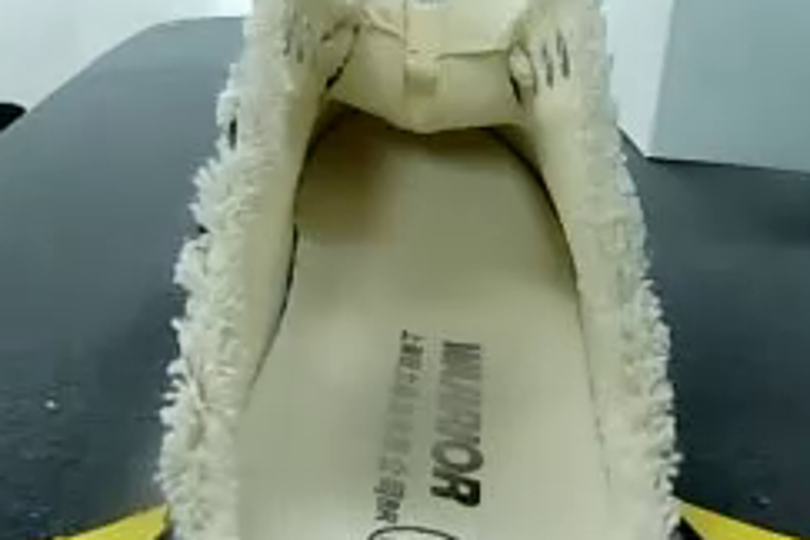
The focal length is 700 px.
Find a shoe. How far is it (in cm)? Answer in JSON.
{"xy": [421, 451], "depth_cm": 11.4}
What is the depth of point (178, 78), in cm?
43.2
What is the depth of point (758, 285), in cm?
23.1
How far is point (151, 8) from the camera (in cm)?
124.3
